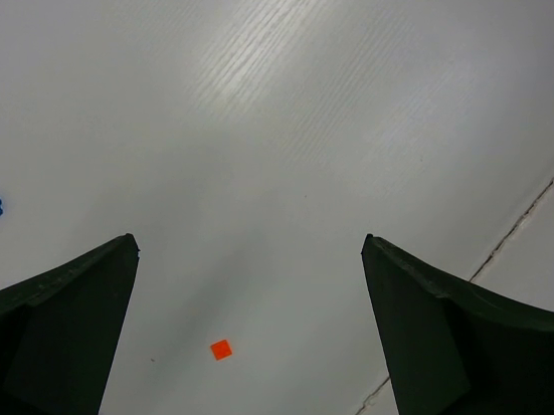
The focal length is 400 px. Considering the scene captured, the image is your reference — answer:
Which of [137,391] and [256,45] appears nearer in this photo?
[256,45]

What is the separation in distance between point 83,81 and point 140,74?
44mm

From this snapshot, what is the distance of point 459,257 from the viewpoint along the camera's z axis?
0.395 m

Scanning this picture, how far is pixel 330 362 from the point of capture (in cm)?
39.6

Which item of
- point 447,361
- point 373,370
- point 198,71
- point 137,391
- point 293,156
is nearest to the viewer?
point 447,361

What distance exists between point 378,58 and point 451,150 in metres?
0.111

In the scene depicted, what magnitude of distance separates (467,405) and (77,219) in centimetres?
32.3

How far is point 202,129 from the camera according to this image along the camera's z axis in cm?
32.8

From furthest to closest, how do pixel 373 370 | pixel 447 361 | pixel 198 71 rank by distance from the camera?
1. pixel 373 370
2. pixel 198 71
3. pixel 447 361

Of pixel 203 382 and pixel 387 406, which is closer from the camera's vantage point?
pixel 203 382

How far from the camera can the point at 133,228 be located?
33.5 cm

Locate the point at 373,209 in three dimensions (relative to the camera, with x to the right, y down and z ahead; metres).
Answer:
(0.089, 0.002, 0.369)

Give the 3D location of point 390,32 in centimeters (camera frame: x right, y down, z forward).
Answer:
(9.8, -15.1, 33.7)

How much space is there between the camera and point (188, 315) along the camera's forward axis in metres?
0.361

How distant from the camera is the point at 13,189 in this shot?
0.312 meters

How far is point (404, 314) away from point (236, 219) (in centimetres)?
25.2

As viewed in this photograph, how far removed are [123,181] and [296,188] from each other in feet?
0.487

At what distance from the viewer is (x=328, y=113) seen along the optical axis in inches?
13.49

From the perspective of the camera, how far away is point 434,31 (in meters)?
0.343

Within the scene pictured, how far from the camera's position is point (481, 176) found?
38.0 cm

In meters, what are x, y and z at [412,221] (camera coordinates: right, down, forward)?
(0.129, 0.013, 0.378)

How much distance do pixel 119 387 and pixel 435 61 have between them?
414mm
